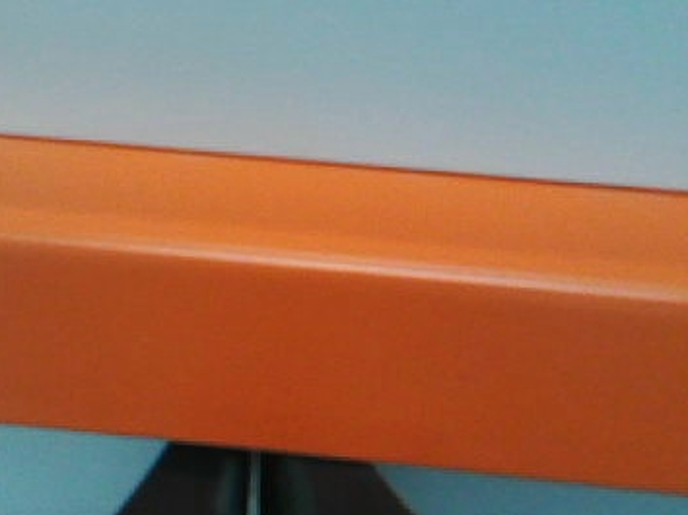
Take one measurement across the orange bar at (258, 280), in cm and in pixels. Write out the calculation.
Physical span ≈ 2.9 cm
Endpoints: (244, 444), (269, 160)
Apparent span = √((269 - 244)² + (444 - 160)²) = 285 px
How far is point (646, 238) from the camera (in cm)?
9.2
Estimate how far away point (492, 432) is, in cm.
9.2
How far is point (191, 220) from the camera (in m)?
0.092
